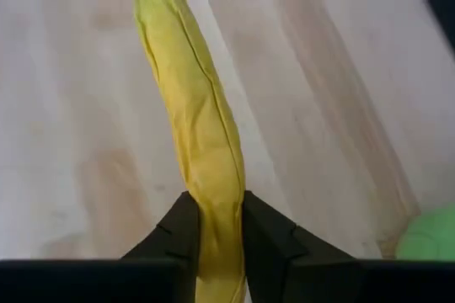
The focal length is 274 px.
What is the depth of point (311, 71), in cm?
19.1
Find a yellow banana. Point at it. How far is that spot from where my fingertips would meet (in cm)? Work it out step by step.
Where the fingertips would meet: pixel (219, 201), depth ≈ 11.0 cm
Yellow banana: pixel (196, 126), depth ≈ 10.0 cm
Forward = object depth − fingertip depth = 10.0 − 11.0 = -1.0 cm
Right of the fingertips ≈ -0.9 cm
Down from the fingertips ≈ -2.9 cm
Total distance = √(forward² + right² + down²) = √((-1.0)² + (-0.9)² + (-2.9)²) = 3.2 cm
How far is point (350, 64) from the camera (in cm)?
18.9
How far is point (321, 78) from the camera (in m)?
0.189
